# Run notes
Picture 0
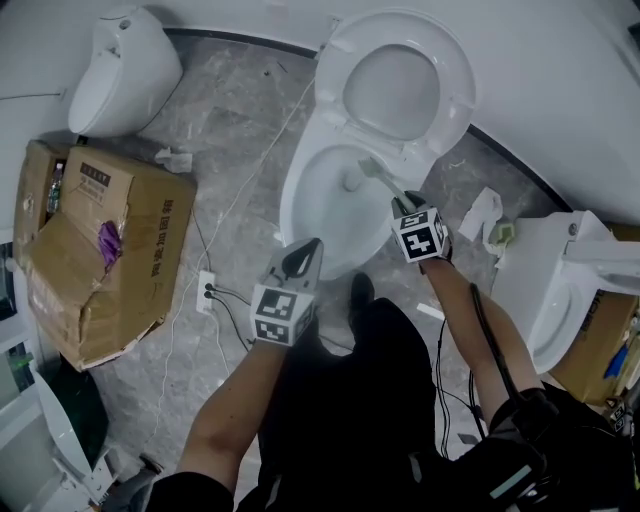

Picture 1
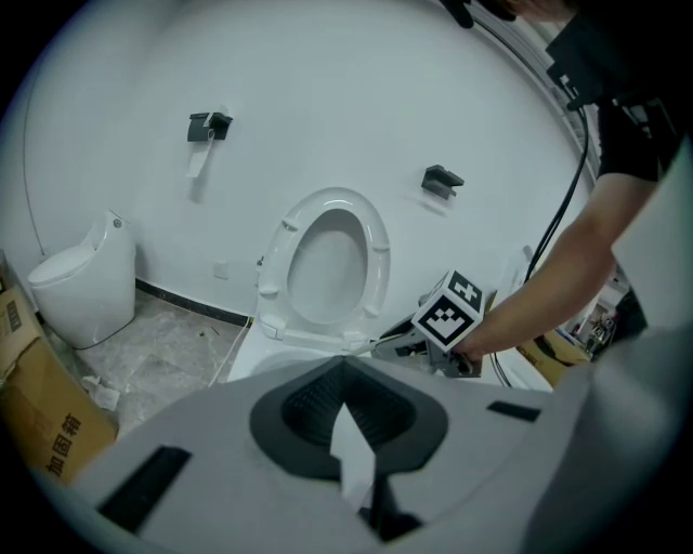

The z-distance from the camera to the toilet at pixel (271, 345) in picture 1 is 42 cm.
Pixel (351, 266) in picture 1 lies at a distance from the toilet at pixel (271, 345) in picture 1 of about 33 cm.
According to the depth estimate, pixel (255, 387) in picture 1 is 6 cm from the camera.
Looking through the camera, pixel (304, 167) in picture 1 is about 63 cm away.
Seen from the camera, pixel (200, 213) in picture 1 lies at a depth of 65 cm.
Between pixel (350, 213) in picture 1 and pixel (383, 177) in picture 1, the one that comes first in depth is pixel (350, 213) in picture 1.
